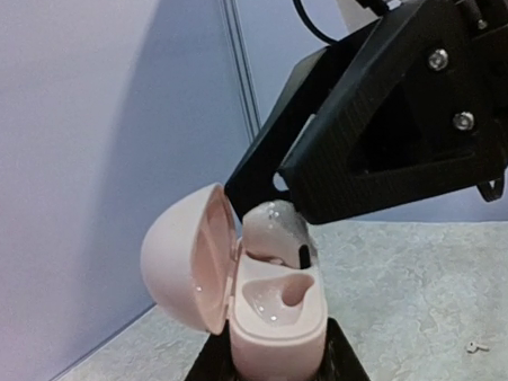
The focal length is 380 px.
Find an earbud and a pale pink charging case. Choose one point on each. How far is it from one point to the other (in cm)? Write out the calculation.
Earbud: at (276, 238), depth ≈ 9.1 cm
Pale pink charging case: at (199, 273), depth ≈ 7.2 cm
Difference across the image ≈ 1.6 cm
Depth difference = 9.1 - 7.2 = 1.9 cm
Straight-line distance = √(difference across the image² + depth difference²) = √(1.6² + 1.9²) = 2.5 cm
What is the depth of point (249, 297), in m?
0.079
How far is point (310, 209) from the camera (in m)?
0.087
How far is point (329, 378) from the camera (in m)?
0.070
